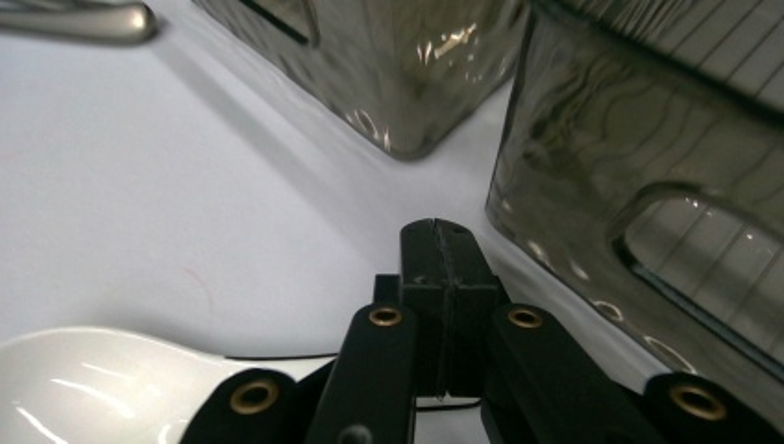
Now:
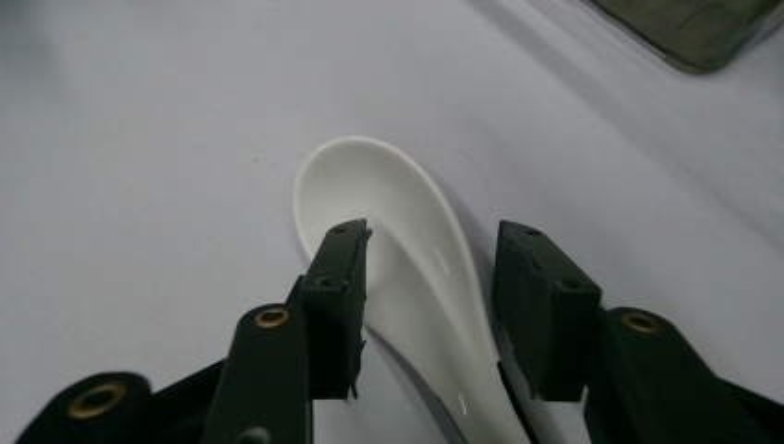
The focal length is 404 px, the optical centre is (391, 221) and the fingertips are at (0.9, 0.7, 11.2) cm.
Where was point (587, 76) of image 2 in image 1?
[314, 175]
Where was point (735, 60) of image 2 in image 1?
[440, 145]
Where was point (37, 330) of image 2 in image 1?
out of view
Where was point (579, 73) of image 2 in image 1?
[308, 172]
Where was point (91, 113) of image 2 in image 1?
out of view
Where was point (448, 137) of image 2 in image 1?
[179, 259]
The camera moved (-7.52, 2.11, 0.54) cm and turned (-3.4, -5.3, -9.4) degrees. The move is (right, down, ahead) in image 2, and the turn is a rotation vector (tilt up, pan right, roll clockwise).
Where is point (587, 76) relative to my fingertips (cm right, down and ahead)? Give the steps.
Same point in image 1: (314, 175)
Lens distortion: small
Corrected for the turn = (314, 175) rotated by (3.4, 5.3, 9.4) degrees = (362, 142)
Parallax in x = 362 - 587 = -225 px
Pixels from centre = 362 - 391 = -29 px
Depth = (focal length * move right - pixels from centre * move ahead) / parallax = (404 * (-7.52) - (-29) * 0.54) / (-225) = (-3038.08 - (-15.66)) / (-225) = -3022.42 / (-225) = 13.4 cm
Right of the camera = (x - centre x) * depth / focal length = (587 - 391) * 13.4 / 404 = 6.5 cm
Down from the camera = (y - centre y) * depth / focal length = (76 - 221) * 13.4 / 404 = -4.8 cm
Offset = (right, down, depth) - fingertips = (6.5, -4.8, 13.4) - (0.9, 0.7, 11.2) = (5.6, -5.5, 2.2) cm
If I closed now, would that point be between the fingertips? no
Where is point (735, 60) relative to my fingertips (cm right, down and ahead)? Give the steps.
Same point in image 1: (440, 145)
Lens distortion: small
Corrected for the turn = (440, 145) rotated by (3.4, 5.3, 9.4) degrees = (493, 131)
Parallax in x = 493 - 735 = -242 px
Pixels from centre = 493 - 391 = 102 px
Depth = (focal length * move right - pixels from centre * move ahead) / parallax = (404 * (-7.52) - 102 * 0.54) / (-242) = (-3038.08 - 55.08) / (-242) = -3093.16 / (-242) = 12.8 cm
Right of the camera = (x - centre x) * depth / focal length = (735 - 391) * 12.8 / 404 = 10.9 cm
Down from the camera = (y - centre y) * depth / focal length = (60 - 221) * 12.8 / 404 = -5.1 cm
Offset = (right, down, depth) - fingertips = (10.9, -5.1, 12.8) - (0.9, 0.7, 11.2) = (10.0, -5.8, 1.6) cm
If I closed now, would that point be between the fingertips? no
